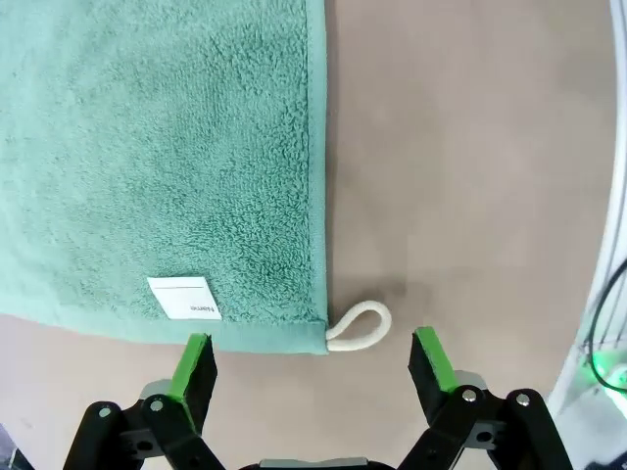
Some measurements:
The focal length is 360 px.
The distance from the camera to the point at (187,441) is 7.9 centimetres.
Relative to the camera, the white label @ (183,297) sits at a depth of 17.5 centimetres.
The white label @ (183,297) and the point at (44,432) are 31.4 centimetres apart.
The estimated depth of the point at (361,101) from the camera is 13.4 centimetres.
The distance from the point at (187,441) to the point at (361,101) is 13.2 centimetres.
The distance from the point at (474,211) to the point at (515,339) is 7.6 centimetres.
